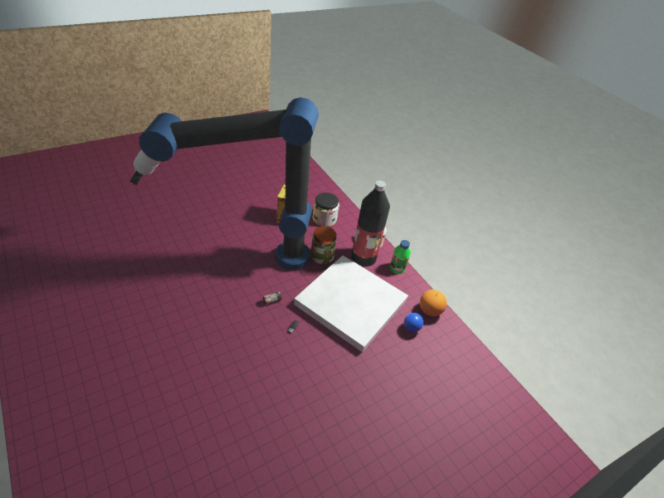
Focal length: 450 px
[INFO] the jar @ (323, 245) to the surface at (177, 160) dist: 0.78 m
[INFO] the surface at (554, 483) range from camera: 1.08 m
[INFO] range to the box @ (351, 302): 1.36 m
